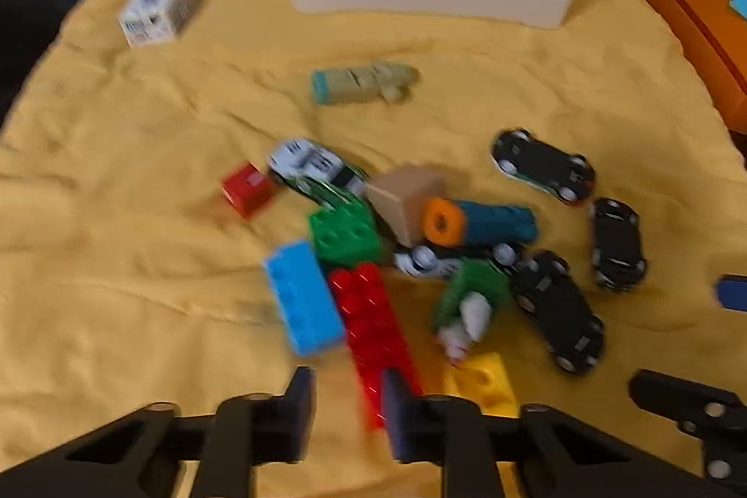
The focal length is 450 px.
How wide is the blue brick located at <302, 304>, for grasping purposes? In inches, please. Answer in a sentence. A gripper closing on the blue brick located at <302, 304> needs an opening of about 1 in.
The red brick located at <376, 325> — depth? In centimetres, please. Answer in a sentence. The camera is separated from the red brick located at <376, 325> by 19 cm.
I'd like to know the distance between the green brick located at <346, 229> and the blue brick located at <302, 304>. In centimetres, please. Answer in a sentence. The straight-line distance between the green brick located at <346, 229> and the blue brick located at <302, 304> is 4 cm.
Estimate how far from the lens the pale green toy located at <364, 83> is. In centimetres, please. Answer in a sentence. The range from the camera to the pale green toy located at <364, 83> is 26 cm.
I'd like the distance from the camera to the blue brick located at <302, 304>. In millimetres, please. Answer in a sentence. Relative to the camera, the blue brick located at <302, 304> sits at a depth of 190 mm.
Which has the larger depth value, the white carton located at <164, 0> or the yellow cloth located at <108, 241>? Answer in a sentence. Of the white carton located at <164, 0> and the yellow cloth located at <108, 241>, the one with the larger depth is the white carton.
